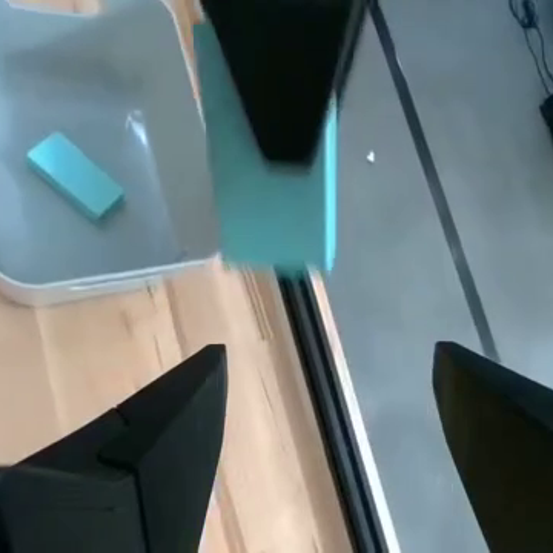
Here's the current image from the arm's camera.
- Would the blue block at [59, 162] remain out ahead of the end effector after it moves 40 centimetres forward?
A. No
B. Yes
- A
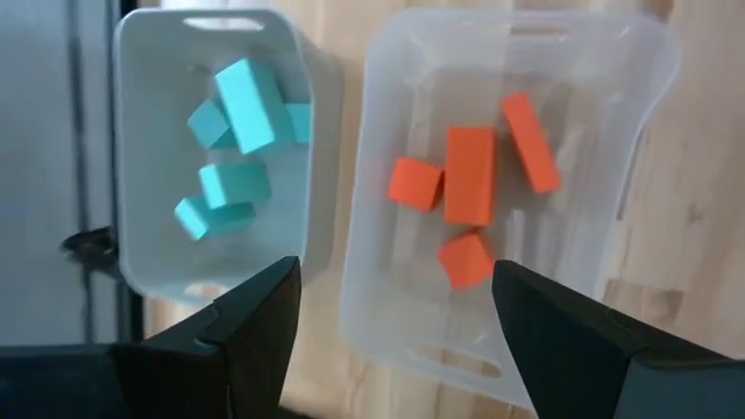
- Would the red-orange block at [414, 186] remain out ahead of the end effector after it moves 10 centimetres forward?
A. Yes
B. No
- A
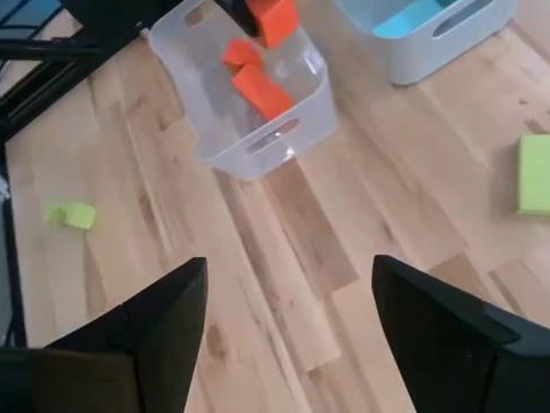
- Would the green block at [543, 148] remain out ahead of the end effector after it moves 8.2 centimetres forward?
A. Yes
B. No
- A
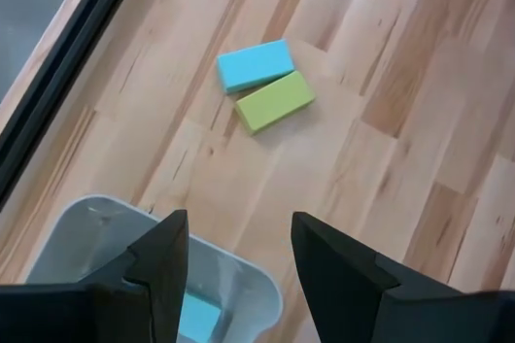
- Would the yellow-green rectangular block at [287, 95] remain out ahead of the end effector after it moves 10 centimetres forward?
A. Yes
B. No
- A
